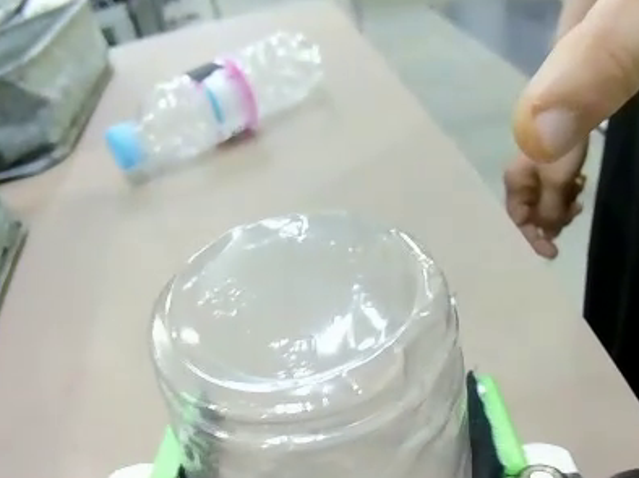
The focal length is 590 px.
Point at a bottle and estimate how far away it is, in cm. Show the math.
Position in the image: (219, 101)
Opposite edges: (199, 68), (231, 137)
Span in the image = √((231 − 199)² + (137 − 68)²) = 76 px
Physical span ≈ 5.4 cm
Depth = focal length × physical span ÷ span in the image = 590 × 5.4 ÷ 76 = 41.9 cm
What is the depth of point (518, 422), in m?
0.20
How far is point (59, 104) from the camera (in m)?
0.45
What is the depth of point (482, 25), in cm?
330.9
